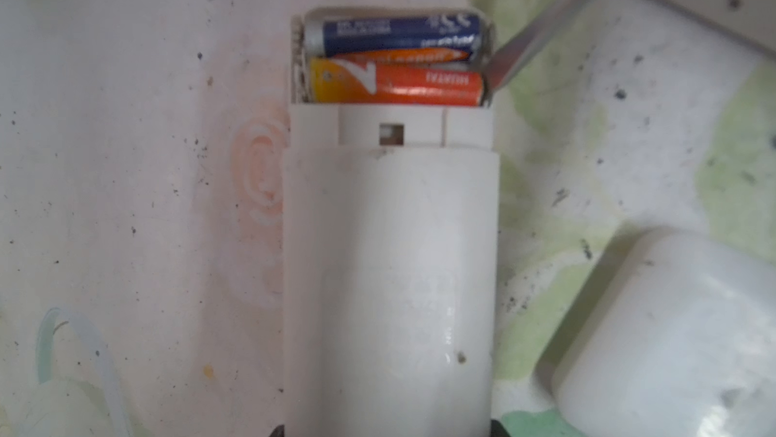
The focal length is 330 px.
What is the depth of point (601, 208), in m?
0.085
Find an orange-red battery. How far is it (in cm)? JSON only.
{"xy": [343, 81], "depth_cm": 7.5}
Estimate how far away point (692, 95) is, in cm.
7.6
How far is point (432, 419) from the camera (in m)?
0.077
